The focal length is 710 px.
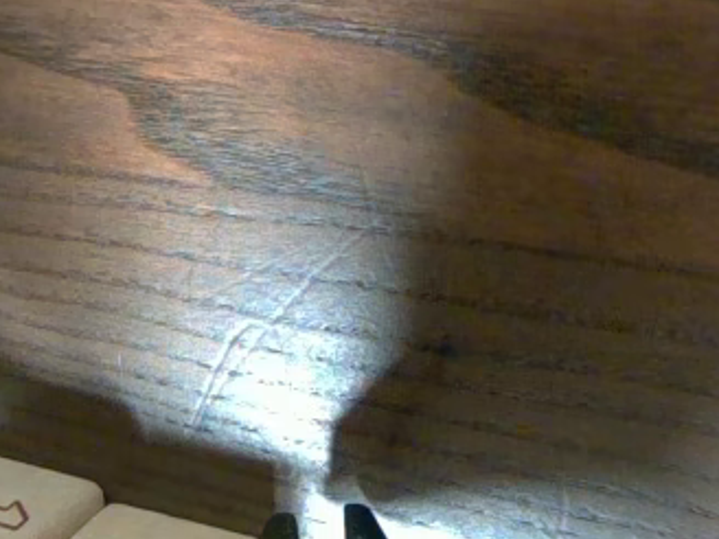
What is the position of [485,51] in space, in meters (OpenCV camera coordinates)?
(0.015, -0.026, 0.088)

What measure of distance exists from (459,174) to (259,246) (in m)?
0.029

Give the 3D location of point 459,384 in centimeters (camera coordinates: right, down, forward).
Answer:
(1.3, 1.6, 9.7)

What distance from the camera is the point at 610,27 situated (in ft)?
0.280

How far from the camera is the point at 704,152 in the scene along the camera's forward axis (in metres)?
0.086

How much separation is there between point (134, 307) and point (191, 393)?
0.016m

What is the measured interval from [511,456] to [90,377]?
0.214 feet

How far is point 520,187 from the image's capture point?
0.297 ft

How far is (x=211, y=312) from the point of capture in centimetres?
10.3

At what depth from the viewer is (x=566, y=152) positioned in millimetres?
89

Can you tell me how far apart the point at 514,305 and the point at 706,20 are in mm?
38

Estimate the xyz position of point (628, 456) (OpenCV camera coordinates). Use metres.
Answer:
(0.035, 0.025, 0.094)

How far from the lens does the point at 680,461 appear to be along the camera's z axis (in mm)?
93

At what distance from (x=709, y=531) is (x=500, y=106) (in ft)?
0.200

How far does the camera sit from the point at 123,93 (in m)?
0.099

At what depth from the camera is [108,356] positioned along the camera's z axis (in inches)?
4.27

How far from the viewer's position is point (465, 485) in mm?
100
